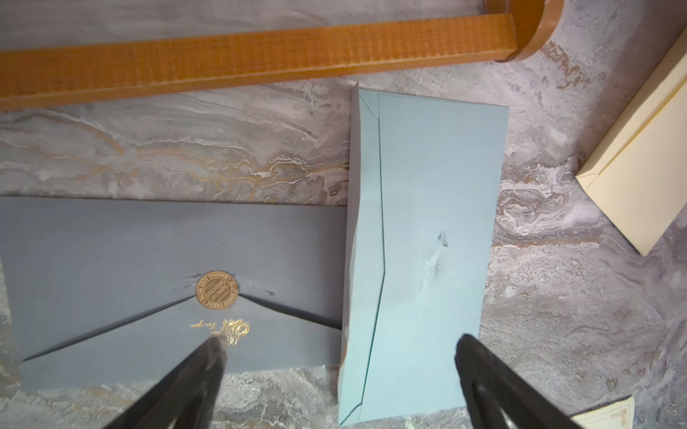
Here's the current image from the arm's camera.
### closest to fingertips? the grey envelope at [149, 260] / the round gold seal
the round gold seal

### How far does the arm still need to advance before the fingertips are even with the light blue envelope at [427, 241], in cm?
8.3 centimeters

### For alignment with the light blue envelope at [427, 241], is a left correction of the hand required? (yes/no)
no

